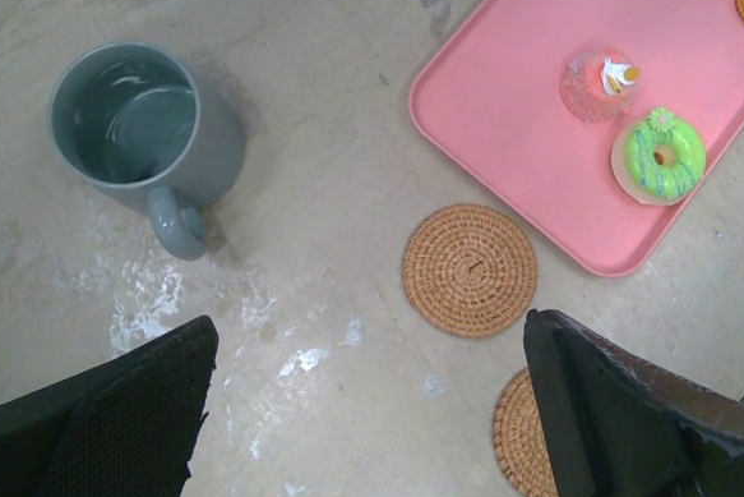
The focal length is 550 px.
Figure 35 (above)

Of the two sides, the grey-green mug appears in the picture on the left.
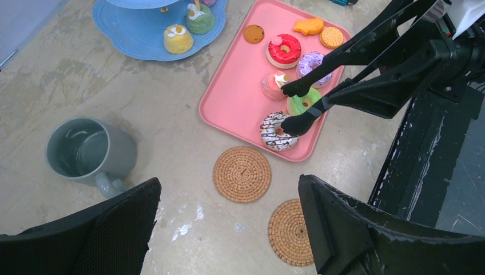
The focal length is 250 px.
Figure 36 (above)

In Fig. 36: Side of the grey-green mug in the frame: left.
